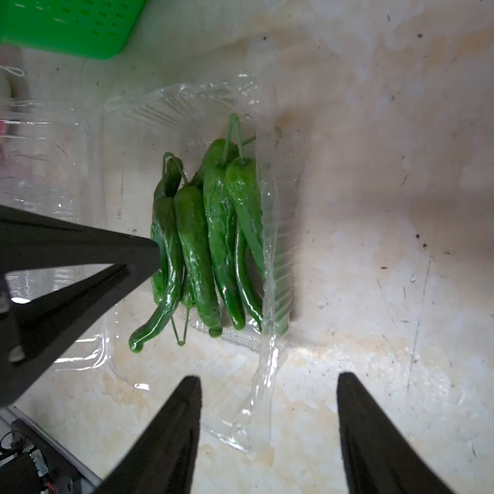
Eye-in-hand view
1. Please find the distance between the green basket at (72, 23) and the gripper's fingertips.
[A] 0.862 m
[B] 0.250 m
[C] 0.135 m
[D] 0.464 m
[B] 0.250 m
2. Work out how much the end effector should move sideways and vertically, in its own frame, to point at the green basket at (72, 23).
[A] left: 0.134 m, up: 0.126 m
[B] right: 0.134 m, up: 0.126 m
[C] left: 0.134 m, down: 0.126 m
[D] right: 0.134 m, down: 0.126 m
[A] left: 0.134 m, up: 0.126 m
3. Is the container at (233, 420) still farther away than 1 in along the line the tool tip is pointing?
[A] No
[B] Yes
[B] Yes
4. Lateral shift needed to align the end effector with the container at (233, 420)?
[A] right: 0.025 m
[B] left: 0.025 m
[B] left: 0.025 m
